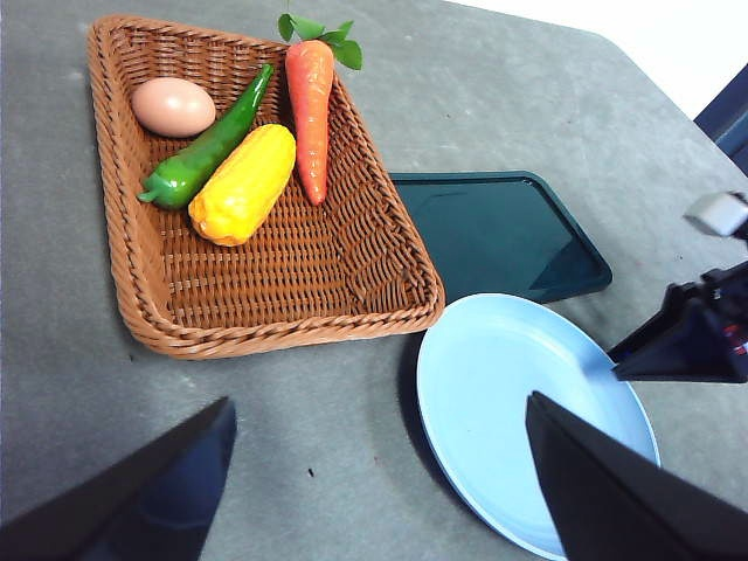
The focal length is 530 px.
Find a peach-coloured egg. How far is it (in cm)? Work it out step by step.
Position in the image: (175, 108)
Edge pixels: (173, 77), (173, 136)
Size in the image = 136 − 77 = 59 px
Physical size ≈ 4.2 cm
Distance = focal length × physical size ÷ size in the image = 530 × 4.2 ÷ 59 = 37.7 cm
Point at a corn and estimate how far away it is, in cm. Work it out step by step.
Position in the image: (237, 198)
Edge pixels: (221, 164), (272, 204)
Size in the image = √((272 − 221)² + (204 − 164)²) = 65 px
Physical size ≈ 4.3 cm
Distance = focal length × physical size ÷ size in the image = 530 × 4.3 ÷ 65 = 35.1 cm
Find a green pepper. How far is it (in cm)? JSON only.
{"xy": [180, 175], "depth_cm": 35.0}
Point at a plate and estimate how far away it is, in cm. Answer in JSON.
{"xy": [497, 347], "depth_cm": 42.8}
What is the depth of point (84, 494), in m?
0.080
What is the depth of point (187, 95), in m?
0.396
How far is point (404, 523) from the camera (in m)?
0.318
